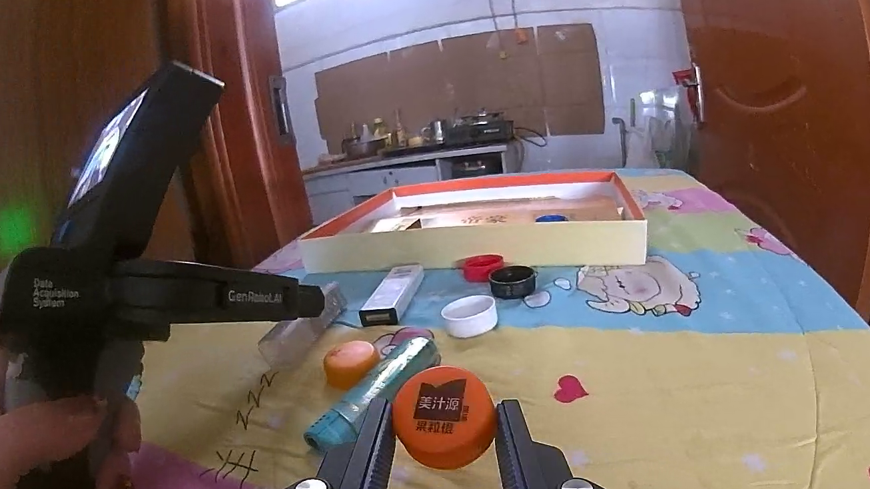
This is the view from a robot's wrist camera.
* **the orange bottle cap at x=442, y=412 real width:** 2.8 centimeters
* **the box at x=597, y=240 vs the orange bottle cap at x=442, y=412 nearer:** the orange bottle cap
